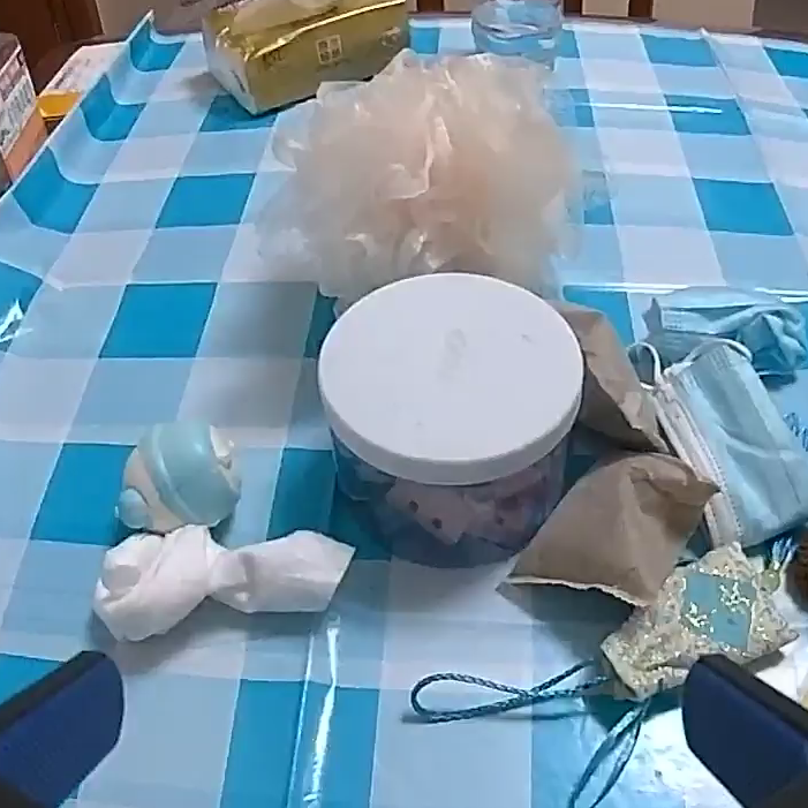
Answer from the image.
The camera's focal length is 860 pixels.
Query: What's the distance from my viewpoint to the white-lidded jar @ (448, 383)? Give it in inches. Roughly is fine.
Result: 12 in.
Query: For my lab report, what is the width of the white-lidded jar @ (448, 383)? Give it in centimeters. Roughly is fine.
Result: 9 cm.
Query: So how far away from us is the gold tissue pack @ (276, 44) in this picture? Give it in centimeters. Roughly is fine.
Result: 54 cm.
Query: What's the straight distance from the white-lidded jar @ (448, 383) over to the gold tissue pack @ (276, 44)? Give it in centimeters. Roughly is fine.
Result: 36 cm.
